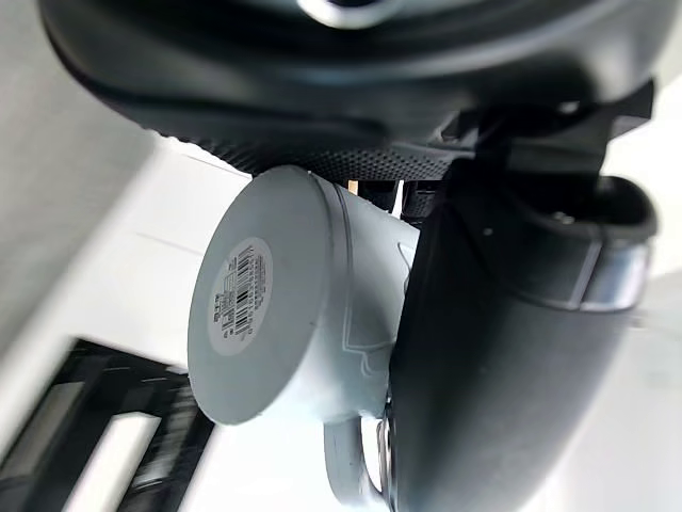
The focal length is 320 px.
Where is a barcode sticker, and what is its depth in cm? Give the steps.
Position in the image: (242, 288)
Endpoints: (224, 354), (257, 238)
Span in the image = sqrt((257 - 224)^2 + (354 - 238)^2) = 121 px
Real span: about 3.2 cm
Distance from the camera = focal length * real span / span in the image = 320 * 3.2 / 121 = 8.5 cm
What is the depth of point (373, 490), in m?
0.08
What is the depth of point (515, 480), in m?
0.06
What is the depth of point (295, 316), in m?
0.07
